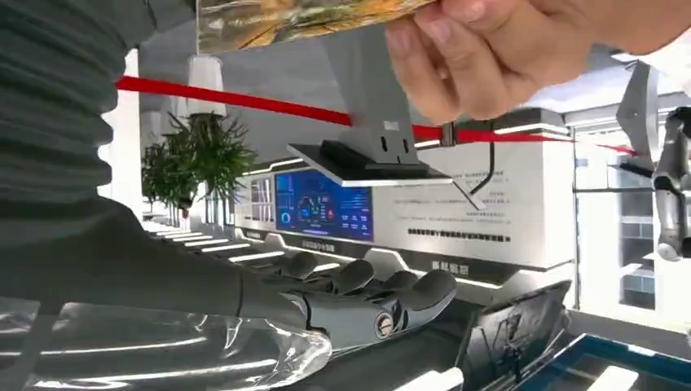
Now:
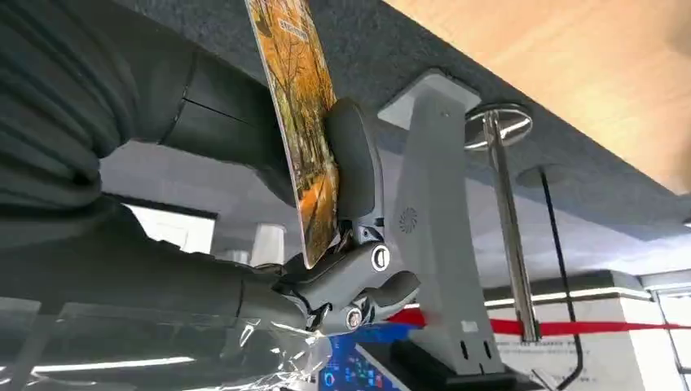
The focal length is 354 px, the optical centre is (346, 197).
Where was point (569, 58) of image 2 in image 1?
out of view
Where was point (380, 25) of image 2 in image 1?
out of view
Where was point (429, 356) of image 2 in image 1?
[353, 152]
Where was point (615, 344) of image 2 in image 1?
[530, 171]
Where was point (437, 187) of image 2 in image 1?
out of view
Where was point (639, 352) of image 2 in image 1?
[547, 176]
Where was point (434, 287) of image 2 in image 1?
[360, 89]
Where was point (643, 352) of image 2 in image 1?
[550, 176]
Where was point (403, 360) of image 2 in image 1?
[330, 156]
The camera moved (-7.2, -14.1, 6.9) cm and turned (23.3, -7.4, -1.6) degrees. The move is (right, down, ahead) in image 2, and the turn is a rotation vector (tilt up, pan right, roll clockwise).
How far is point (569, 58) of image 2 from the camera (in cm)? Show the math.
Match in image 1: out of view, so can't triangulate
Depth by eye ≈ 22.0 cm
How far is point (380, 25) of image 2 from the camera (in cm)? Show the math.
Match in image 1: out of view, so can't triangulate
Depth by eye ≈ 105.0 cm
